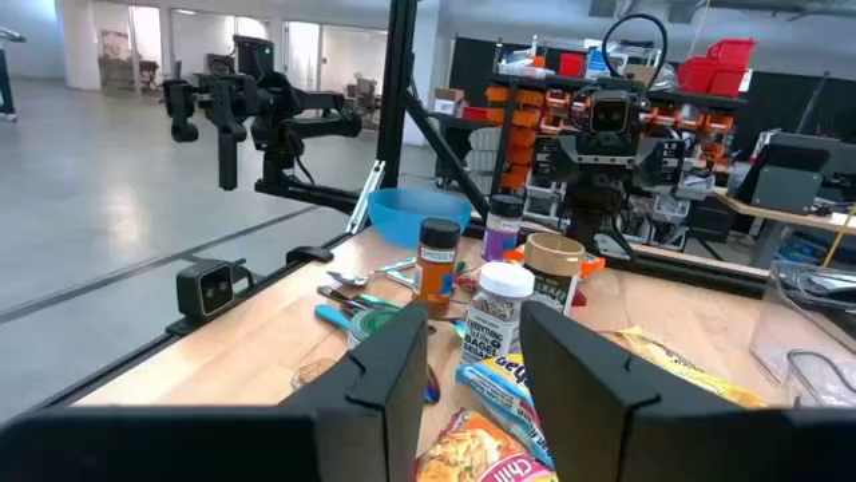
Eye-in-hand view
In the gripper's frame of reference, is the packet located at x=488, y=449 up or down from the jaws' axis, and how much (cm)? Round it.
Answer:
down: 16
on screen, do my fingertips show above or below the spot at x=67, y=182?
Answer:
below
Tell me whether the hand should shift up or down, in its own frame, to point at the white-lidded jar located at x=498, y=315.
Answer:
down
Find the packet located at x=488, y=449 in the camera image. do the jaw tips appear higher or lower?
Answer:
higher
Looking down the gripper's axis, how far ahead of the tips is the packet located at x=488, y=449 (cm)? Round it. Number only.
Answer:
11
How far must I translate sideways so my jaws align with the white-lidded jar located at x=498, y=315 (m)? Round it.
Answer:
right: 0.04
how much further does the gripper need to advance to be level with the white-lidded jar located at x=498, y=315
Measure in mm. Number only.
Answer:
211
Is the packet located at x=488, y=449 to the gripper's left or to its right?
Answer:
right
